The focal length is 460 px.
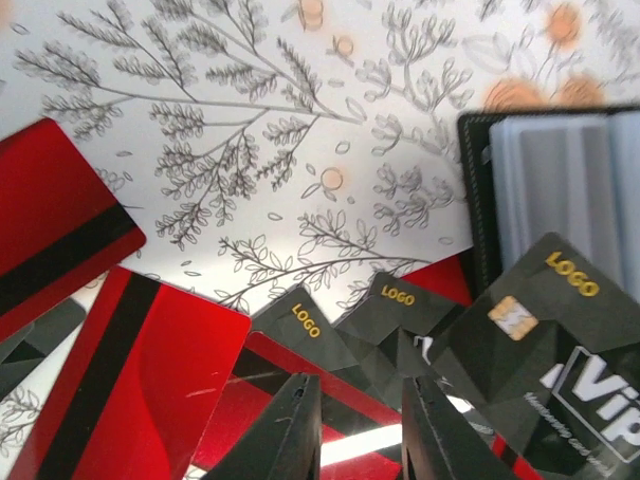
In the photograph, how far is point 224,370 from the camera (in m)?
0.177

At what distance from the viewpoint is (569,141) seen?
0.199 meters

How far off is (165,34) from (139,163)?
0.048 metres

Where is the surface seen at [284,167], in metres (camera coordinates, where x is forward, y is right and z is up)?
(0.182, -0.014, 0.029)

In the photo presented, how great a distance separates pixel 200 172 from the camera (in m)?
0.174

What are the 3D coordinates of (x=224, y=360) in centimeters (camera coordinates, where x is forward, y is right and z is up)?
(17.7, -3.6, -4.5)

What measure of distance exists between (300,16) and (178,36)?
0.157ft

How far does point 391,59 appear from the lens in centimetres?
19.2

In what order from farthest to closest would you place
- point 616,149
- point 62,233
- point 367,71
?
point 616,149 → point 367,71 → point 62,233

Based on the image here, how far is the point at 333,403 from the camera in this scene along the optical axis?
18.8 centimetres

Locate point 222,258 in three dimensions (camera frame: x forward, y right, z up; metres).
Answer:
(0.178, -0.036, -0.007)

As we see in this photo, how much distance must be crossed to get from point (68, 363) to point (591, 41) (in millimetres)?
271

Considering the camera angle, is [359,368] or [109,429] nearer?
[109,429]

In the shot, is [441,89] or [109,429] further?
[441,89]

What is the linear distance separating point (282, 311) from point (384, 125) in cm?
8.8

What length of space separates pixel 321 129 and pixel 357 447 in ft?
0.433

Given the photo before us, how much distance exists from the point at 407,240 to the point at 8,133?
0.494ft

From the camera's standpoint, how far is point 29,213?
0.160 meters

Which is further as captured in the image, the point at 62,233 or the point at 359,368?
the point at 359,368

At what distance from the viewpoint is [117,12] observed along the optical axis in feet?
0.544

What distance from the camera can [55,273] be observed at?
6.41 inches

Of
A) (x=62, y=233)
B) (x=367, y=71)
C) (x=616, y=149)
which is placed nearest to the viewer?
(x=62, y=233)

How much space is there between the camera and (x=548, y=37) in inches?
8.32
